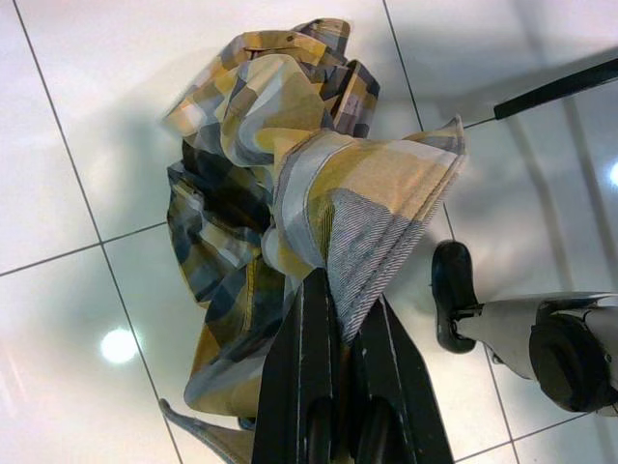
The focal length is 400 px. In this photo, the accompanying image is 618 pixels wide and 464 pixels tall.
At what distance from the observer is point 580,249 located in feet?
2.357

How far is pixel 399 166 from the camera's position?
0.088 meters

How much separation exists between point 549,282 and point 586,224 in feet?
0.419

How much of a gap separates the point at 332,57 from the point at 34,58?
48.8 cm

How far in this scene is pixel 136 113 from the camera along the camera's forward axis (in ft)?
2.127

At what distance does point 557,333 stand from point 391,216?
0.356m

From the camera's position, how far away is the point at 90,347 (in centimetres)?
66.1

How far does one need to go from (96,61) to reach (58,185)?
0.214m

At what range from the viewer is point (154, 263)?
664 millimetres

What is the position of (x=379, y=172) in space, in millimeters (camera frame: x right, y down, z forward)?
(15, -13, 88)

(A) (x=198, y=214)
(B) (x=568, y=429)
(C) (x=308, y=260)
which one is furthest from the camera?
(B) (x=568, y=429)

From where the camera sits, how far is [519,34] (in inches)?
27.39

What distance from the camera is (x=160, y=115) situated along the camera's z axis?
65.2 cm

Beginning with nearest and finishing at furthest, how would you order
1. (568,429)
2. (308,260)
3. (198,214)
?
(308,260) → (198,214) → (568,429)

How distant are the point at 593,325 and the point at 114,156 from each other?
0.686 meters

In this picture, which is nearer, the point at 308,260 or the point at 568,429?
the point at 308,260

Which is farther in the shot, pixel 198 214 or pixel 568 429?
pixel 568 429

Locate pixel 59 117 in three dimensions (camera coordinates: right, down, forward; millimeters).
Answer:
(-419, -190, 640)

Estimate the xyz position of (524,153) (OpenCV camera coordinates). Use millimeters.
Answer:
(384, -144, 705)

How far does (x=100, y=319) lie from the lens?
2.169ft

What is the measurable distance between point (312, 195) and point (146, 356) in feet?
2.211

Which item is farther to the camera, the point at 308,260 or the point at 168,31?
the point at 168,31

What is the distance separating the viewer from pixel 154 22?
0.638m
